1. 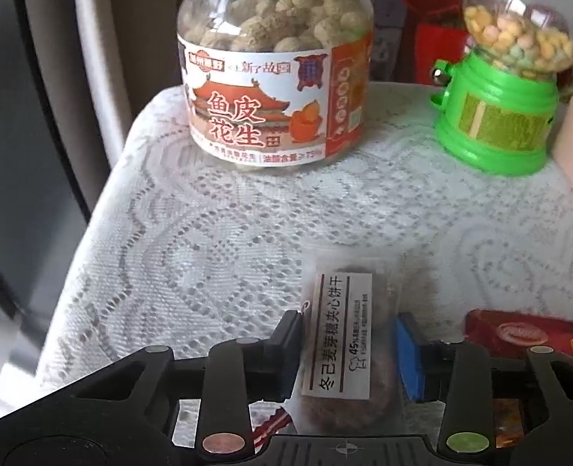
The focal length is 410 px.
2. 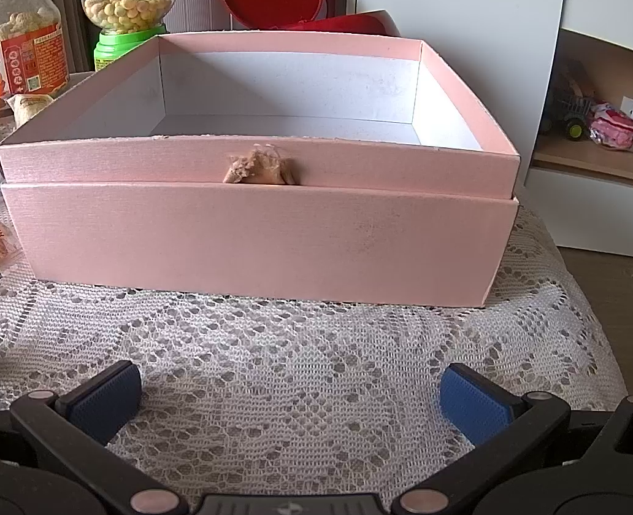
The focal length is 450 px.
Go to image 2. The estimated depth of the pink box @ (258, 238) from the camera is one hundred sixty-two millimetres.
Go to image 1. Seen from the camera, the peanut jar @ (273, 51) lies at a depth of one hundred ninety-three millimetres.
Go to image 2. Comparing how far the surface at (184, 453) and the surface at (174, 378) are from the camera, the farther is the surface at (174, 378).
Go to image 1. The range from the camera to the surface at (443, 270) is one hundred ninety millimetres.
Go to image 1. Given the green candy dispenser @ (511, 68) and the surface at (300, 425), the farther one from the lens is the green candy dispenser @ (511, 68).
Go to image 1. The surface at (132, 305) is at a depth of one hundred seventy-nine millimetres.
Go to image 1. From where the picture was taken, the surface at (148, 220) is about two hundred seventeen millimetres away.
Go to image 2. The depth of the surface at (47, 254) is one hundred seventy-two millimetres.
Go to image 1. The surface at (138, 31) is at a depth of four hundred fourteen millimetres.
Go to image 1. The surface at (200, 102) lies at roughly two hundred twenty-six millimetres from the camera.
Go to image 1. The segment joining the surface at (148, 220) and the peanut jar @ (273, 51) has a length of one hundred ten millimetres.
